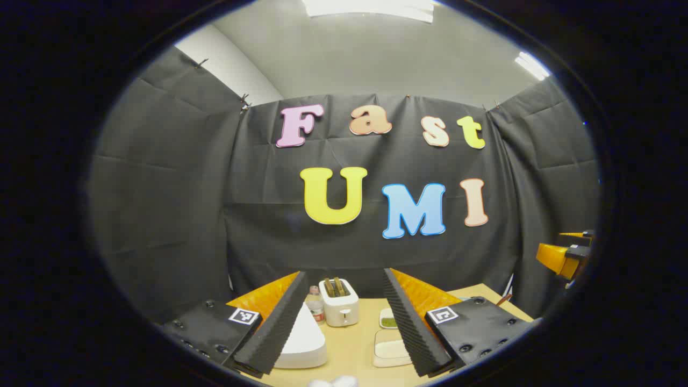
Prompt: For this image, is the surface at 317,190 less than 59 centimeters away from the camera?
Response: no

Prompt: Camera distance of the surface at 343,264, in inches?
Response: The camera is 34.7 inches from the surface at 343,264.

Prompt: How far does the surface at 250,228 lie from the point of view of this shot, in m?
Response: It's 0.904 meters away.

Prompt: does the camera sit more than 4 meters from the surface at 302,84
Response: no

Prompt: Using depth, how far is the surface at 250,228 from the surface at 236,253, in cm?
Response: That's roughly 23.5 centimeters.

